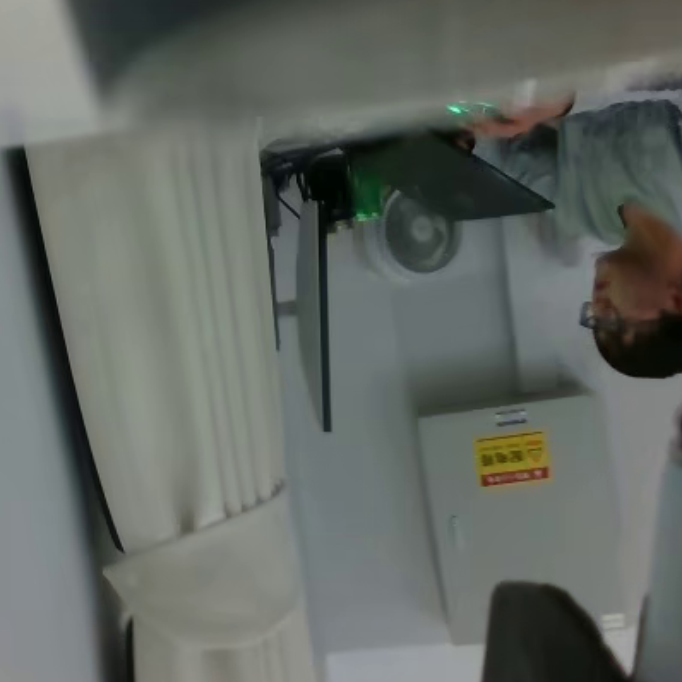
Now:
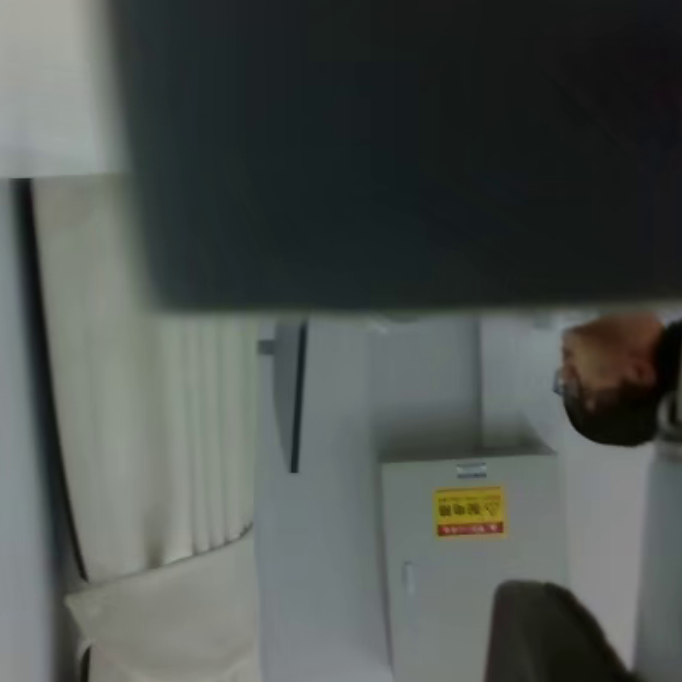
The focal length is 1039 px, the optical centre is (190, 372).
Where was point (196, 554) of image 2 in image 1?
[229, 516]
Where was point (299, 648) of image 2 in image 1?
[351, 609]
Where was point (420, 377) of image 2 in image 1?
[451, 328]
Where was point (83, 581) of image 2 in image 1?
[118, 552]
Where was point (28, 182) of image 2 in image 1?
[22, 152]
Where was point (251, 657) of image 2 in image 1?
[294, 615]
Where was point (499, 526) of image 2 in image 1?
[544, 472]
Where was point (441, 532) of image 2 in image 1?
[485, 482]
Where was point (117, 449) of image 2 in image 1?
[139, 417]
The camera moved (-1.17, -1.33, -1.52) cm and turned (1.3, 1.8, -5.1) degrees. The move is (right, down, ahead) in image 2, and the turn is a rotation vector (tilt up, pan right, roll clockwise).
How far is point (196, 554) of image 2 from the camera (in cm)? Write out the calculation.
In image 1: (229, 516)
Lens distortion: small
Without the rotation = (229, 516) rotated by (-1.3, -1.8, 5.1) degrees = (182, 541)
Shift in x = 182 - 196 = -14 px
Pixels from centre = 182 - 190 = -8 px
Depth = (focal length * move right - pixels from centre * move ahead) / shift = (1039 * (-1.17) - (-8) * (-1.52)) / (-14) = (-1215.63 - 12.16) / (-14) = -1227.79 / (-14) = 87.7 cm
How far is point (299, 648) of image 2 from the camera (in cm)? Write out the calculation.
In image 1: (351, 609)
Lens distortion: small
Without the rotation = (351, 609) rotated by (-1.3, -1.8, 5.1) degrees = (296, 645)
Shift in x = 296 - 299 = -3 px, too small to triangulate
Estimated depth: about 360.1 cm
